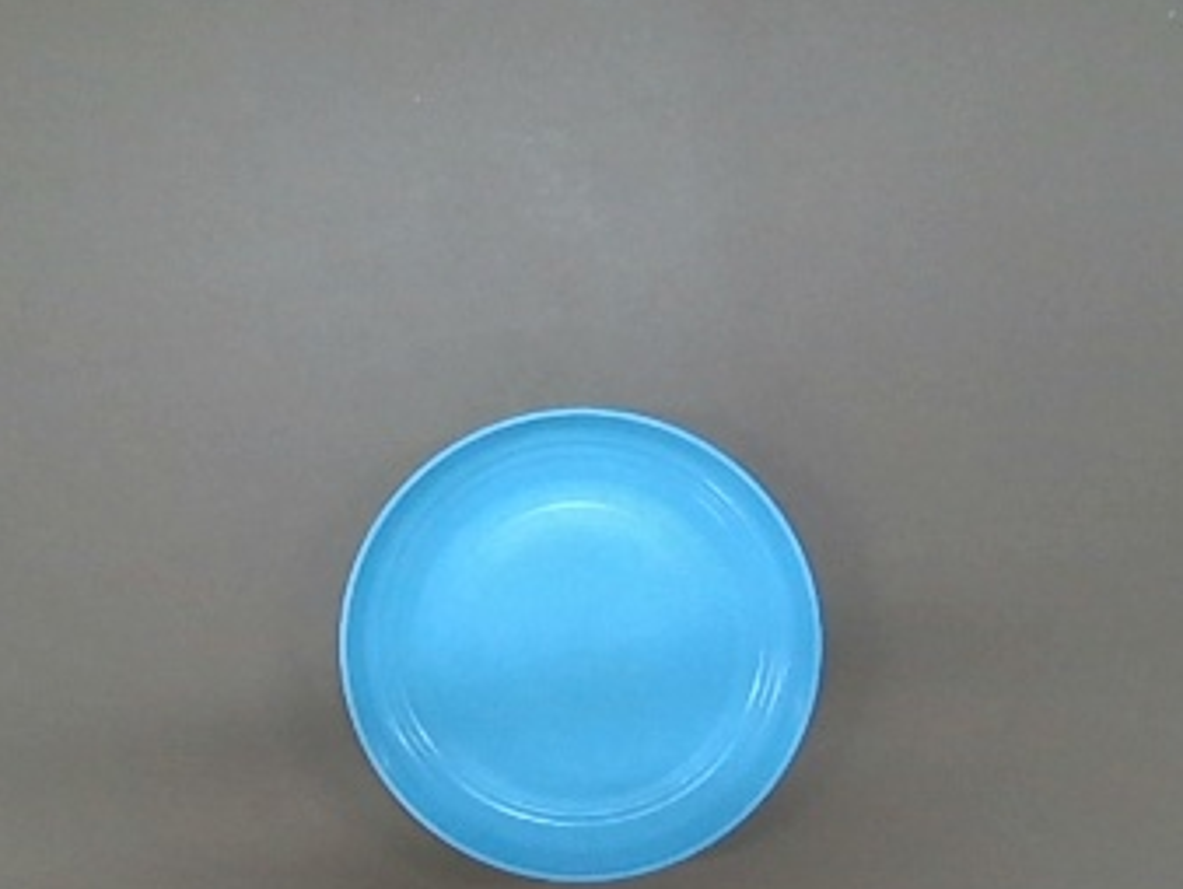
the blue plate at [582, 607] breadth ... 197 millimeters
